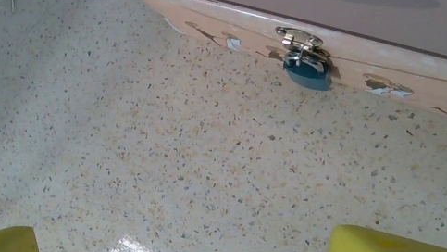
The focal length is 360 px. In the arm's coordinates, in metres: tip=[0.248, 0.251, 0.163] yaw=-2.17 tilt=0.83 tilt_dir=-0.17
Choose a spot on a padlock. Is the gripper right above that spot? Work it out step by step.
Padlock: pixel (306, 71)
Spot straight below the gripper: (282, 223)
Offset right in the picture ≈ 0.027 m
Offset up in the picture ≈ 0.081 m
Picture right, in the arm's axes = (cos(yaw), sin(yaw)) = (cos(-2.17), sin(-2.17)) = (-0.564, -0.826)
Picture up, in the arm's axes = (-sin(yaw), cos(yaw)) = (0.826, -0.564)
Move = offset right * picture right + offset up * picture up = 0.027 * (-0.564, -0.826) + 0.081 * (0.826, -0.564) = (0.052, -0.068) m
New position = tip + move = (0.248, 0.251) + (0.052, -0.068) = (0.300, 0.183) m
Distance to move = sqrt(0.052^2 + (-0.068)^2) = 0.086 m
Lined up (within 0.02 m)? 0.086 >= 0.02, so no
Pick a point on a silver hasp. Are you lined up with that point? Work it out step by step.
Silver hasp: pixel (298, 39)
Spot straight below the gripper: (282, 223)
Offset right in the picture ≈ 0.028 m
Offset up in the picture ≈ 0.085 m
Picture right, in the arm's axes = (cos(yaw), sin(yaw)) = (cos(-2.17), sin(-2.17)) = (-0.564, -0.826)
Picture up, in the arm's axes = (-sin(yaw), cos(yaw)) = (0.826, -0.564)
Move = offset right * picture right + offset up * picture up = 0.028 * (-0.564, -0.826) + 0.085 * (0.826, -0.564) = (0.054, -0.071) m
New position = tip + move = (0.248, 0.251) + (0.054, -0.071) = (0.302, 0.180) m
Distance to move = sqrt(0.054^2 + (-0.071)^2) = 0.089 m
Lined up (within 0.02 m)? 0.089 >= 0.02, so no
